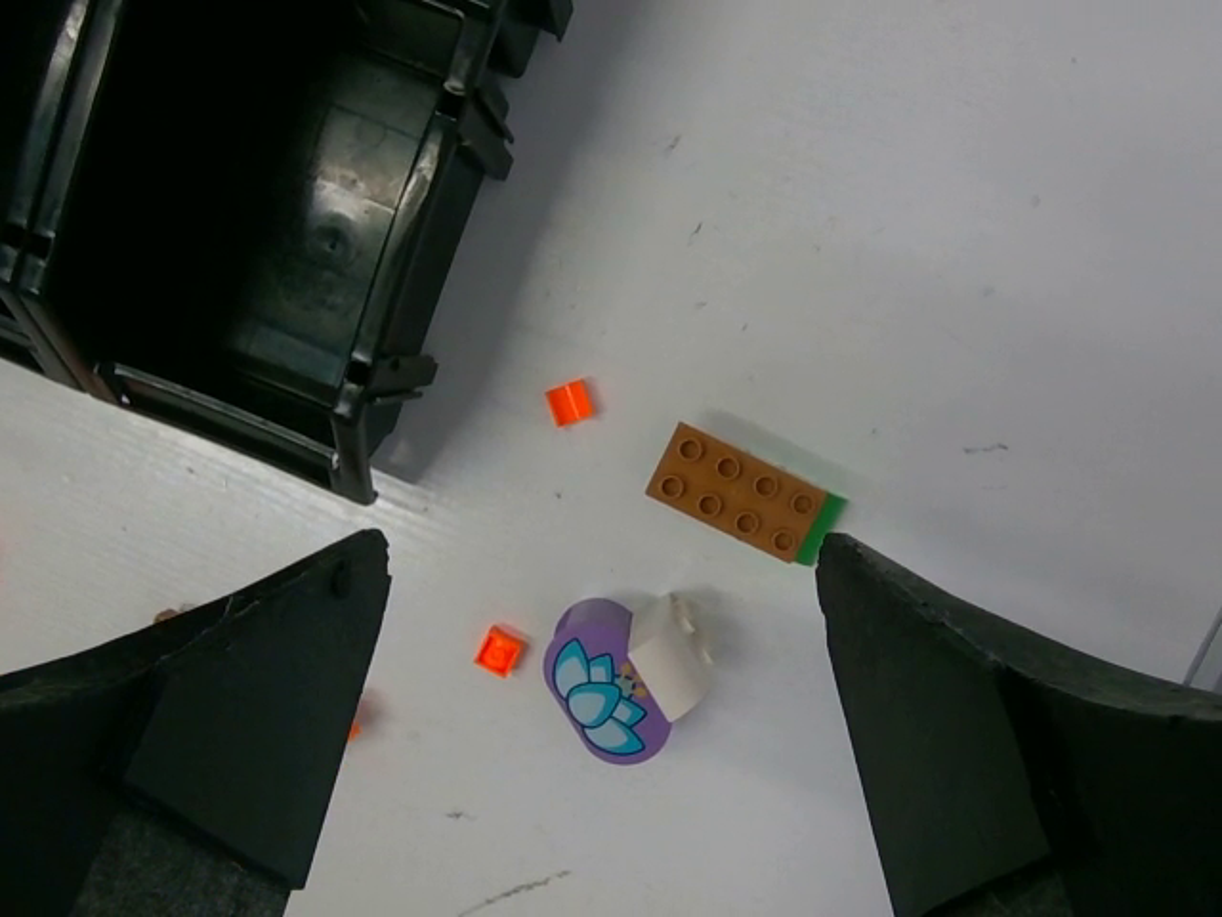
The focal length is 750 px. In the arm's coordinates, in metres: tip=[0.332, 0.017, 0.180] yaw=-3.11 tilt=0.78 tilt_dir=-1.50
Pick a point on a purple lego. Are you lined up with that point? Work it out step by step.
Purple lego: pixel (600, 692)
Spot straight below the gripper: (636, 459)
Gap right in the picture ≈ -0.014 m
Gap up in the picture ≈ -0.091 m
Picture right, in the arm's axes = (cos(yaw), sin(yaw)) = (cos(-3.11), sin(-3.11)) = (-1.000, -0.032)
Picture up, in the arm's axes = (-sin(yaw), cos(yaw)) = (0.032, -1.000)
Move = gap right × picture right + gap up × picture up = -0.014 × (-1.000, -0.032) + (-0.091) × (0.032, -1.000) = (0.011, 0.091) m
Goal = tip + move = (0.332, 0.017) + (0.011, 0.091) = (0.343, 0.108) m
Length of the move = √(0.011² + 0.091²) = 0.092 m
Lined up (within 0.02 m)? 0.092 ≥ 0.02, so no
